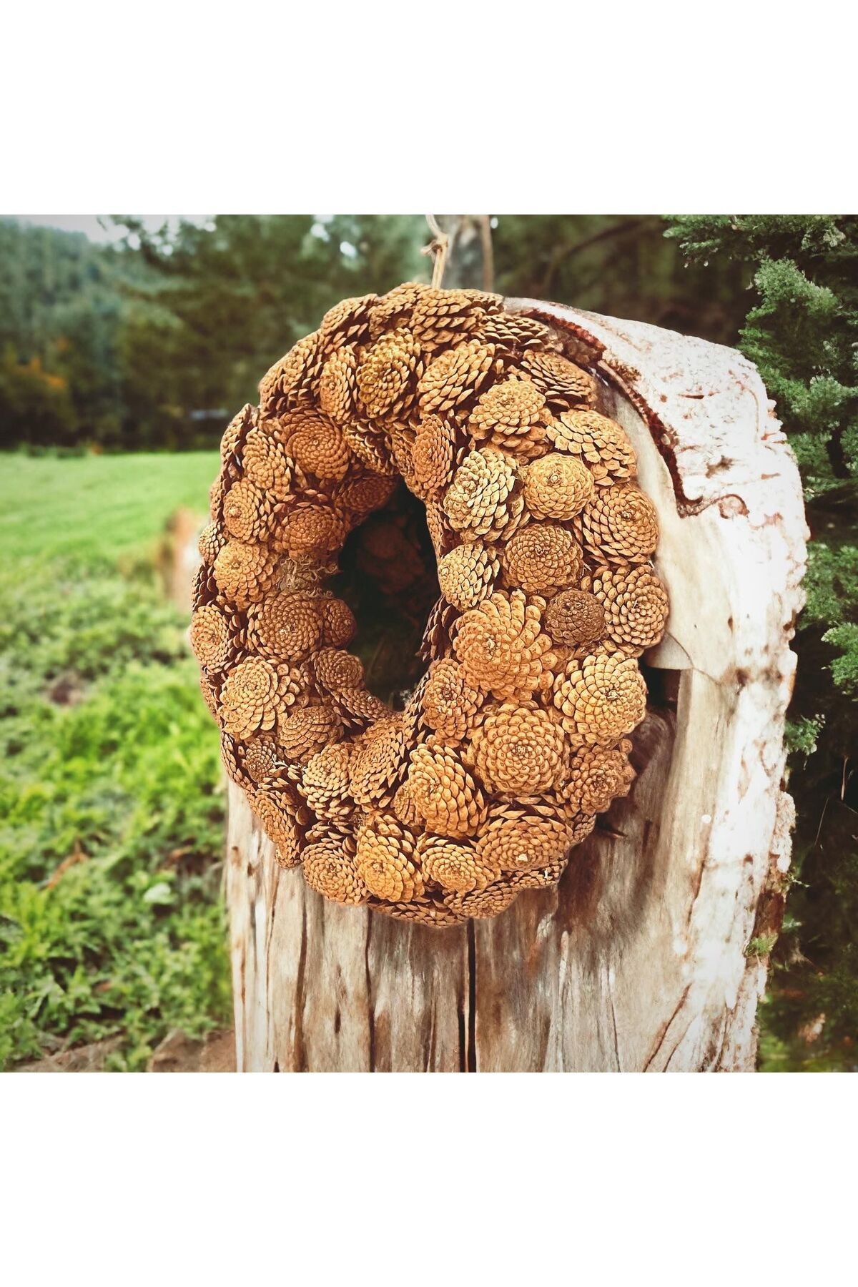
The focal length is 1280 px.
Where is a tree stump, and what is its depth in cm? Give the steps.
Pixel: (651, 854)
Edge pixels: (452, 1066), (786, 448)
Size in the image = √((786 − 452)² + (1066 − 448)²) = 702 px
Physical size ≈ 41.5 cm
Distance from the camera = focal length × physical size / size in the image = 1280 × 41.5 / 702 = 75.7 cm
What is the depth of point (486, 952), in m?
0.802
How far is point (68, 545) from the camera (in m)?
1.011
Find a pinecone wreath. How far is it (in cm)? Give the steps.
Pixel: (484, 635)
Edge pixels: (427, 923), (432, 289)
Size in the image = √((432 − 427)² + (923 − 289)²) = 634 px
Physical size ≈ 36.0 cm
Distance from the camera = focal length × physical size / size in the image = 1280 × 36.0 / 634 = 72.7 cm
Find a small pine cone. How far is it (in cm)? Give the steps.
Pixel: (505, 646)
Edge pixels: (487, 598), (523, 699)
Size in the image = √((523 − 487)² + (699 − 598)²) = 107 px
Physical size ≈ 5.8 cm
Distance from the camera = focal length × physical size / size in the image = 1280 × 5.8 / 107 = 69.4 cm
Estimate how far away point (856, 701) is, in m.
0.774
